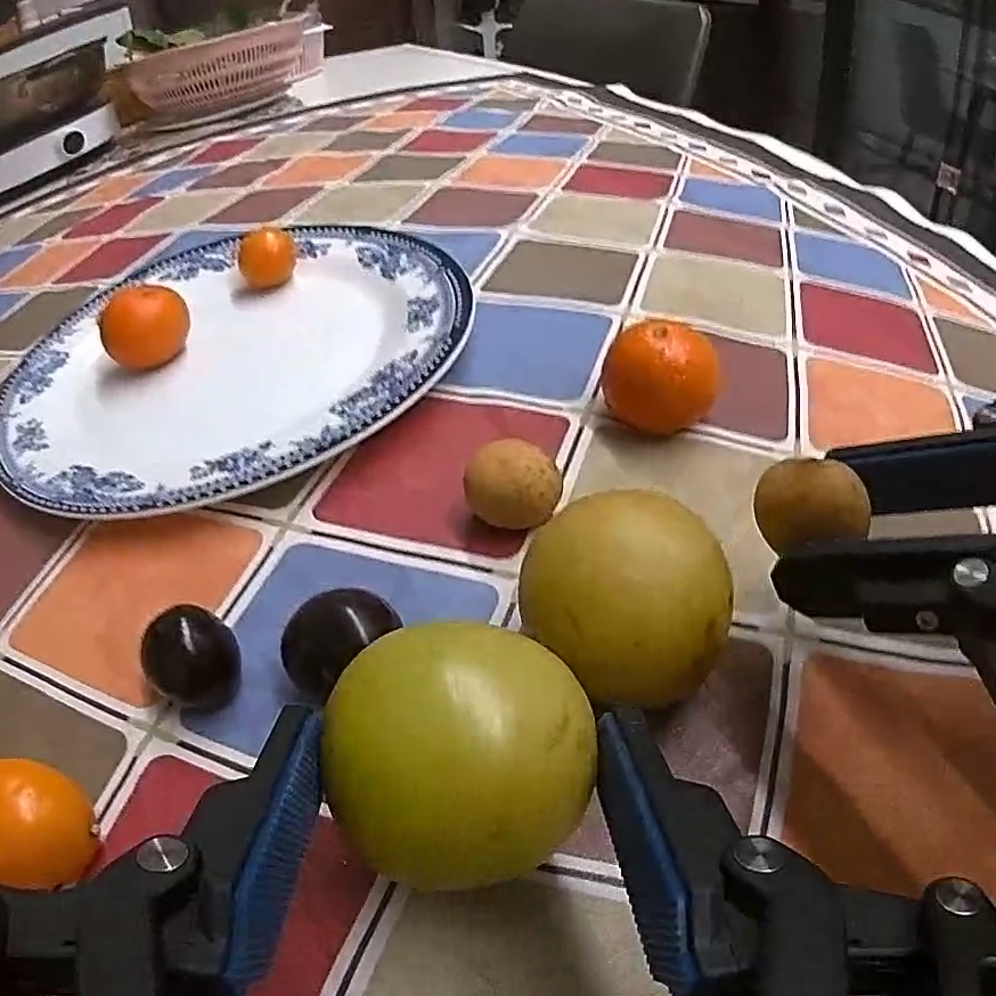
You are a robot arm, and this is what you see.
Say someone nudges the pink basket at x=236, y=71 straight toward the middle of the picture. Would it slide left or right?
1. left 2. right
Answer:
2. right
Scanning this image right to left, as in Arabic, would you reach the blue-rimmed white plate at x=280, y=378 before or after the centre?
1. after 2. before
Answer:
1. after
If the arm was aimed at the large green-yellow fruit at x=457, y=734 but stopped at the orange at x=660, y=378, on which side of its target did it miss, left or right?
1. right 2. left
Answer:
1. right
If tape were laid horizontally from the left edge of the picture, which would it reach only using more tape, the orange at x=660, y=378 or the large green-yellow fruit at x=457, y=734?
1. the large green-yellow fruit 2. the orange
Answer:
2. the orange
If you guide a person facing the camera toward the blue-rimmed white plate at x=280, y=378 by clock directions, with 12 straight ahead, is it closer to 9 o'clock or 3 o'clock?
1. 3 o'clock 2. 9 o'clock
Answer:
1. 3 o'clock
